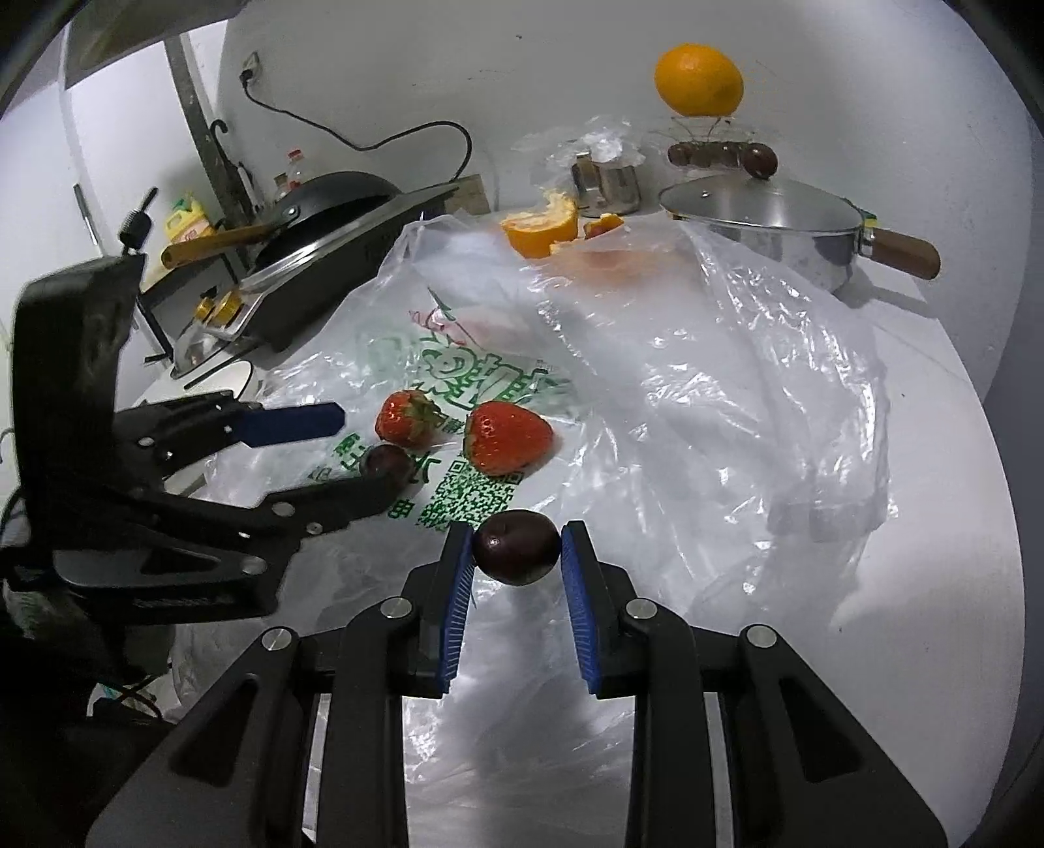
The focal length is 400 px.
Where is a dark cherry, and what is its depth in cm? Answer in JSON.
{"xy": [515, 546], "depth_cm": 11.5}
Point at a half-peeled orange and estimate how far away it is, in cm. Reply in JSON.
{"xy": [541, 228], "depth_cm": 33.8}
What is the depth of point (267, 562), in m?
0.098
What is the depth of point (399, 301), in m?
0.236
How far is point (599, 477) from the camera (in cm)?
16.7
